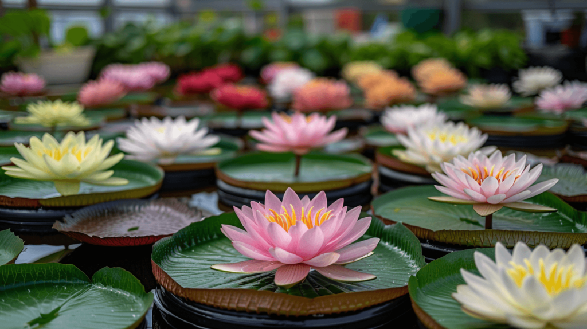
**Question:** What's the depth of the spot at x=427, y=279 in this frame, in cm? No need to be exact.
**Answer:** About 60 cm.

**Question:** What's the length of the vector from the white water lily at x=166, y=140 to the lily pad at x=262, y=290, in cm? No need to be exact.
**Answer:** About 42 cm.

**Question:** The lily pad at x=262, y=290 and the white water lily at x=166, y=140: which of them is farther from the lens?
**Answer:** The white water lily.

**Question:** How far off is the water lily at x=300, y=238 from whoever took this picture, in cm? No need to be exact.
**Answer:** About 58 cm.

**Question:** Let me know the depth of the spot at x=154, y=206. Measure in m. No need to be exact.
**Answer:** About 0.81 m.

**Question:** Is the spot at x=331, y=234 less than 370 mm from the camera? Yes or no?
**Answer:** No.

